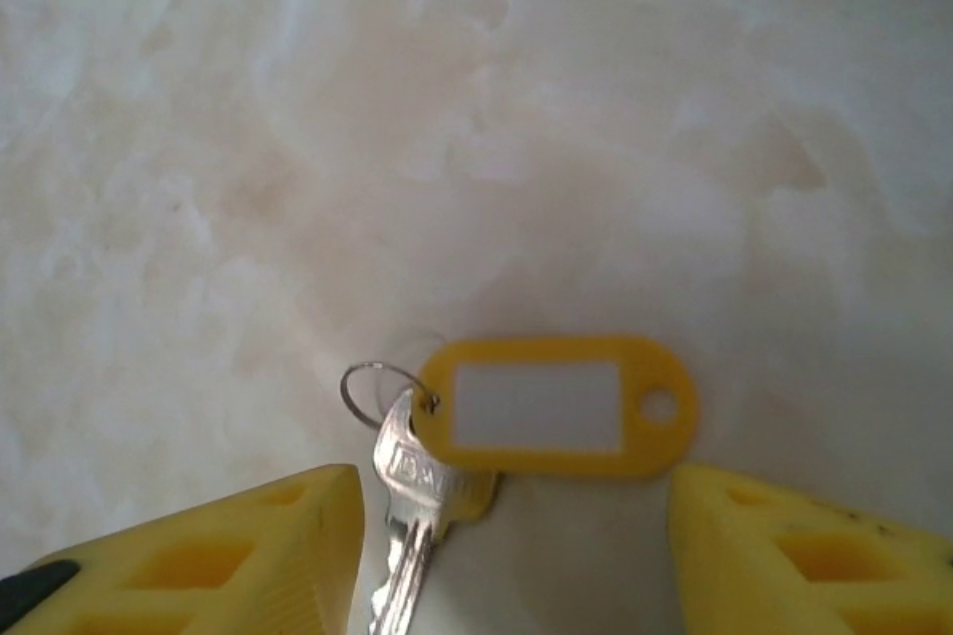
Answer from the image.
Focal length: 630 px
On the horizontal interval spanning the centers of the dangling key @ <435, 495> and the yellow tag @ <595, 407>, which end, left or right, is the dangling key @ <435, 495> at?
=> Left.
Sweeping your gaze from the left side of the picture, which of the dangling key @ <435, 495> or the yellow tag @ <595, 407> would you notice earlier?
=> The dangling key.
